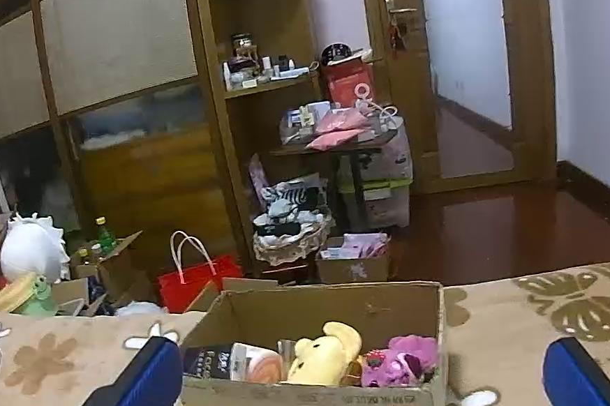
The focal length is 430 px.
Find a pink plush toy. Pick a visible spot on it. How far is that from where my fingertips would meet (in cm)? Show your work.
Where the fingertips would meet: pixel (367, 334), depth ≈ 12.9 cm
Pink plush toy: pixel (409, 358), depth ≈ 35.2 cm
Forward = object depth - fingertip depth = 35.2 - 12.9 = 22.3 cm
Right of the fingertips ≈ 3.7 cm
Down from the fingertips ≈ 8.5 cm
Straight-line distance = √(forward² + right² + down²) = √(22.3² + 3.7² + 8.5²) = 24.2 cm
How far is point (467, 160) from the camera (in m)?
2.217
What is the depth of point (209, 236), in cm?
161.2
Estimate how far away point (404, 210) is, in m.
1.805
